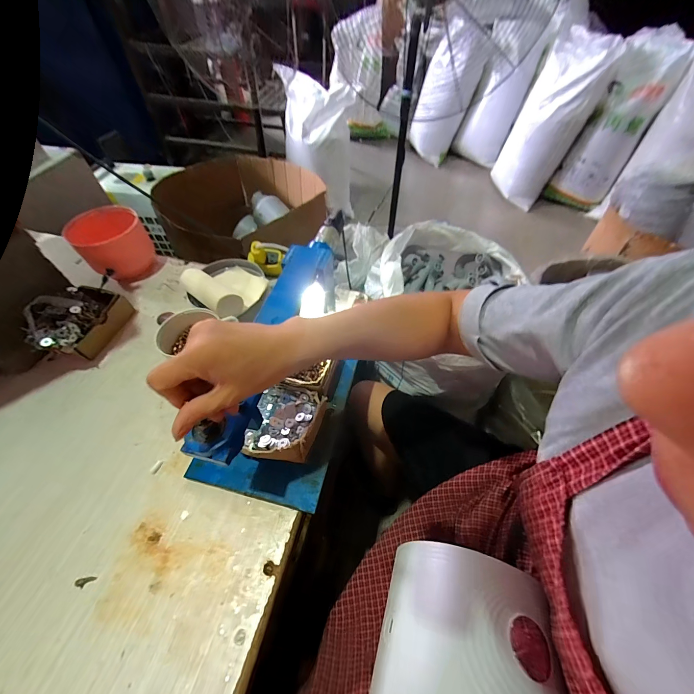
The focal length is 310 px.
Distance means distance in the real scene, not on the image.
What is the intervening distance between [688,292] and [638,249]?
118.8 cm

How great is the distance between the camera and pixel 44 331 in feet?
1.730

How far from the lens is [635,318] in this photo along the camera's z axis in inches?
8.35

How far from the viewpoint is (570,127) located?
2101 mm

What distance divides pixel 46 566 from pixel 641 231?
1673mm

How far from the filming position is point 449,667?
9.55 inches

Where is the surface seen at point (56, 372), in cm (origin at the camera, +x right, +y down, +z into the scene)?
(-55.3, 4.9, 58.6)

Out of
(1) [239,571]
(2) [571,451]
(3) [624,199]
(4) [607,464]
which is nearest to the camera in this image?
(4) [607,464]

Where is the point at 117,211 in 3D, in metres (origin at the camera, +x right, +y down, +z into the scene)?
(-0.523, -0.310, 0.703)

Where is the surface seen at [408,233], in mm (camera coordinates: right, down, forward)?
(158, -292, 791)

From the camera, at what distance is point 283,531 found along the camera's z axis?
0.417 meters

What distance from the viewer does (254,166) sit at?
52.20 inches

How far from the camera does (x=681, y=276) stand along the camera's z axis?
19.8 centimetres

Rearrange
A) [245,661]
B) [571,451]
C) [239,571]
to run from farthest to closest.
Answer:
[239,571], [245,661], [571,451]

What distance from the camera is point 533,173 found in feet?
7.514

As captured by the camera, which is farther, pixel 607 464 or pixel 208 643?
pixel 208 643

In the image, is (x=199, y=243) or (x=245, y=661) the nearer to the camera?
(x=245, y=661)

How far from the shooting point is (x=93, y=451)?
0.496 metres

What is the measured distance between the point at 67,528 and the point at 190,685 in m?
0.268

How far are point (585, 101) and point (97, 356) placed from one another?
2.941 m

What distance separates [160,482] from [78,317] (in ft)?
1.131

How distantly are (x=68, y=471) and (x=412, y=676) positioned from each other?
0.543 meters

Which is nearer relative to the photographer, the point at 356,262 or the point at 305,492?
the point at 305,492
